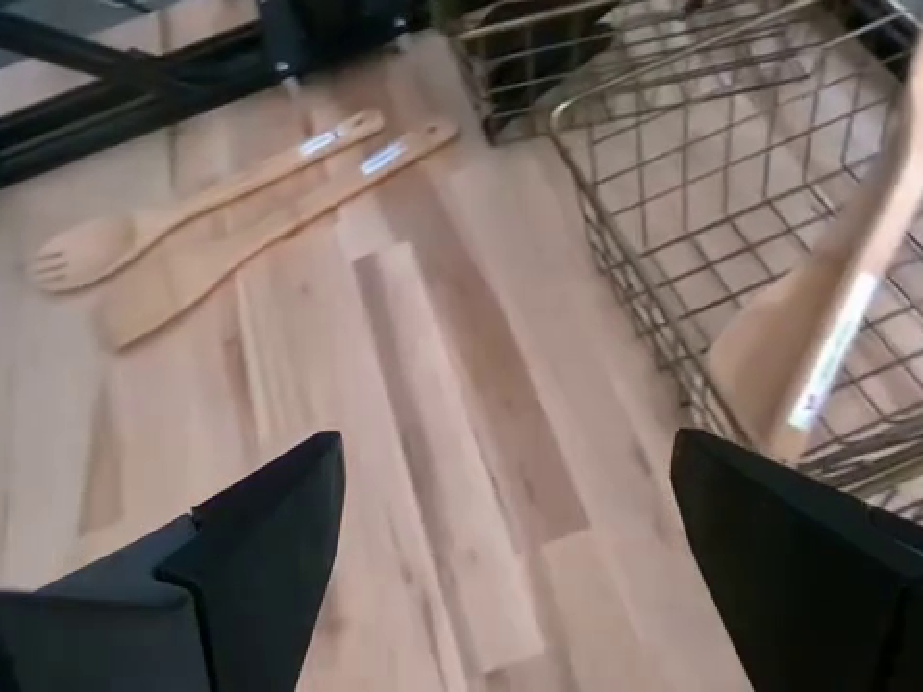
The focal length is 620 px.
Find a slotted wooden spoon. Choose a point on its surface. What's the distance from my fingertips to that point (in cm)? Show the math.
Where the fingertips would meet: at (521, 451), depth ≈ 10.9 cm
Slotted wooden spoon: at (95, 248), depth ≈ 49.0 cm
Ahead = object depth - fingertip depth = 49.0 - 10.9 = 38.1 cm
Right of the fingertips ≈ -30.1 cm
Down from the fingertips ≈ -9.5 cm
Total distance = √(ahead² + right² + down²) = √(38.1² + (-30.1)² + (-9.5)²) = 49.5 cm
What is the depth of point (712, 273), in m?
0.39
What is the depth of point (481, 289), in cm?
41.5
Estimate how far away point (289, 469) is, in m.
0.09
